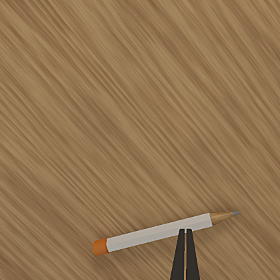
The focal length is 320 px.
lateral correction for the pencil: left
fingertip plane to the pencil: 3.0cm
